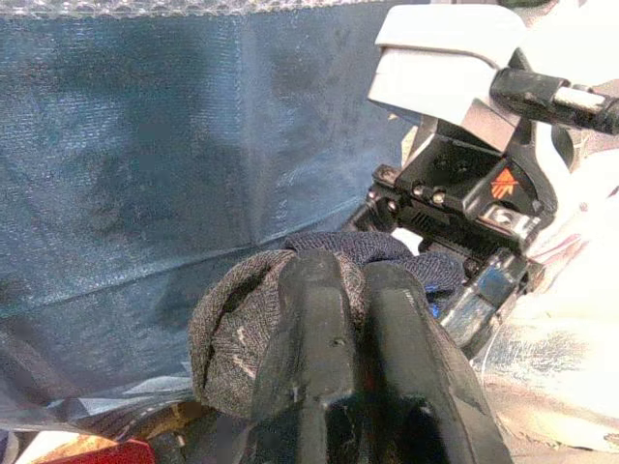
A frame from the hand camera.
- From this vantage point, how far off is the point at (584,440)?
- ~264 mm
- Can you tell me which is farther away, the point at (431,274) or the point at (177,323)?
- the point at (177,323)
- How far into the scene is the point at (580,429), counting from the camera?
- ~262 mm
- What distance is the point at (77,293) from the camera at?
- ~302 mm
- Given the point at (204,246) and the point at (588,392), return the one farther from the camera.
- the point at (204,246)
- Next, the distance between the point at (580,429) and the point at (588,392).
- ~31 mm
